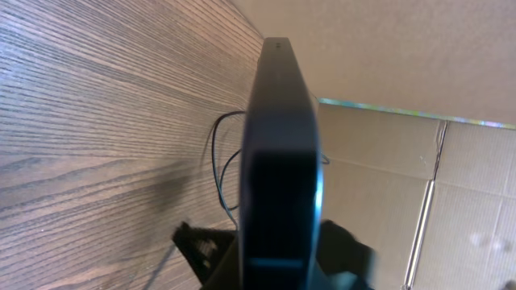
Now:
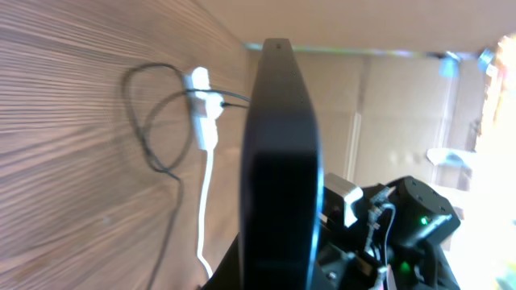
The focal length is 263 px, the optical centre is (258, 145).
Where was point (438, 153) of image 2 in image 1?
out of view
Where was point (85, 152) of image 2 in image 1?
[175, 182]
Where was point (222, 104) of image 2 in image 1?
hidden
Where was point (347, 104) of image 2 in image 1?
[421, 169]
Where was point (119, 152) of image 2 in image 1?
[199, 186]
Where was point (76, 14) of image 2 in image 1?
[194, 69]
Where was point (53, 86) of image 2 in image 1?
[166, 125]
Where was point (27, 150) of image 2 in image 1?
[138, 174]
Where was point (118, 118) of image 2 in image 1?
[205, 155]
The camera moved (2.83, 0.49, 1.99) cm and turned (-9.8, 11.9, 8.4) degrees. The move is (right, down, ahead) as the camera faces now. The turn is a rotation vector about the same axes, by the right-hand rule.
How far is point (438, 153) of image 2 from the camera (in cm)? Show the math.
Same point in image 1: out of view, so can't triangulate
Depth by eye ≈ 92.6 cm
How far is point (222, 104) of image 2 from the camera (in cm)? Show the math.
Same point in image 1: hidden, so can't triangulate
Depth by eye ≈ 61.0 cm
